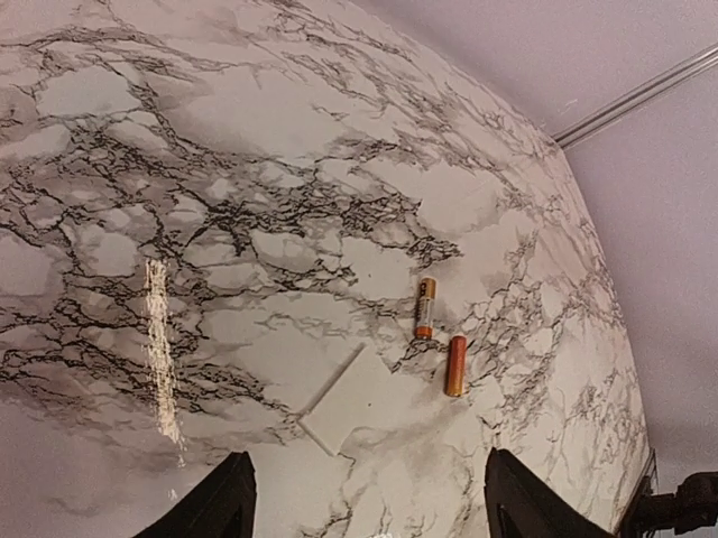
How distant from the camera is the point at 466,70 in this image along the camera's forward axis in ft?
1.76

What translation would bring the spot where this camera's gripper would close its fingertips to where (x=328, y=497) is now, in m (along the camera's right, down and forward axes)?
(-0.020, 0.056, 0.072)

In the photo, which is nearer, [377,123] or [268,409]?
[268,409]

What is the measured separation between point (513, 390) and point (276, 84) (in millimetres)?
304

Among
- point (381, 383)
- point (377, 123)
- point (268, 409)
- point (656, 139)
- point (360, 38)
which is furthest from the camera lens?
point (656, 139)

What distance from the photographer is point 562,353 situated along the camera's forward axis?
383 millimetres

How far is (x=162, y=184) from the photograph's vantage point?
6.55 inches

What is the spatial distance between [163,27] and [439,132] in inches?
10.85

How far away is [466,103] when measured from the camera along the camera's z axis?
1.483ft

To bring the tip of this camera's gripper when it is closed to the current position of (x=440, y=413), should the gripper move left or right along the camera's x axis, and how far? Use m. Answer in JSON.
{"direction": "right", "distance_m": 0.047}

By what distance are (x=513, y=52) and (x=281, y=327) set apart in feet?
1.94

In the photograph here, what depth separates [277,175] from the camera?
0.22m

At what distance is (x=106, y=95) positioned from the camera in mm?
157

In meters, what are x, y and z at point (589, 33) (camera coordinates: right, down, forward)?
(0.379, -0.413, 0.473)

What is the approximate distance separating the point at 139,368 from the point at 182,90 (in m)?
0.16

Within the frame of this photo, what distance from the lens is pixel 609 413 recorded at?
442 mm

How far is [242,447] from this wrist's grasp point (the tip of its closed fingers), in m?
0.08

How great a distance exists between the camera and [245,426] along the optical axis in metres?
0.15

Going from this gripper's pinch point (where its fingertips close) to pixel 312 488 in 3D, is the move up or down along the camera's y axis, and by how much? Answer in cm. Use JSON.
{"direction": "down", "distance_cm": 4.9}

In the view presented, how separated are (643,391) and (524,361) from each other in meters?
0.55

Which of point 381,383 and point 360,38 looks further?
point 360,38

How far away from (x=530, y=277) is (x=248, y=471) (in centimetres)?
36.5

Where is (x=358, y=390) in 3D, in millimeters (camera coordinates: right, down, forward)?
(-4, 62, 200)

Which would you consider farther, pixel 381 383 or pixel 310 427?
pixel 381 383

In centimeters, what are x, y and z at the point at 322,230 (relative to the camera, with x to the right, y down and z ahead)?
(-2.6, -2.8, 22.3)

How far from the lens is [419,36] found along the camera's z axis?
0.46 metres

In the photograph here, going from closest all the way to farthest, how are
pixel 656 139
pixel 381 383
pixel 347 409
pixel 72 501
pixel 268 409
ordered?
pixel 72 501
pixel 268 409
pixel 347 409
pixel 381 383
pixel 656 139
